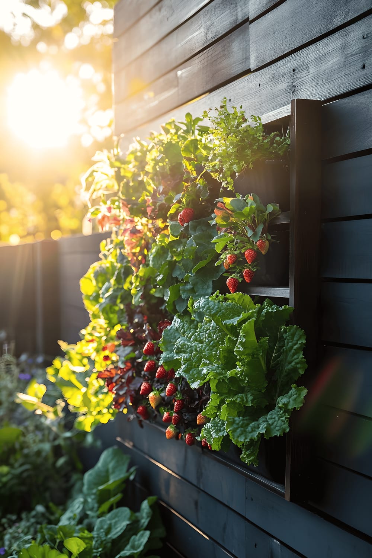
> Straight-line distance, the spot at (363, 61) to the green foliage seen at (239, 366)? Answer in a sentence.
I'd say 58.2 cm.
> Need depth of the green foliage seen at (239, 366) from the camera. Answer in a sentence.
That's 114.8 cm.
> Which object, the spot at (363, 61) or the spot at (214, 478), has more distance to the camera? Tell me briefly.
the spot at (214, 478)
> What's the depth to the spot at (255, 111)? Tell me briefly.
Close to 134.6 cm.
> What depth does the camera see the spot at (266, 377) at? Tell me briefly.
118.3 cm from the camera.
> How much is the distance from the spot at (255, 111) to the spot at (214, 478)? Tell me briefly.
roughly 82.7 cm
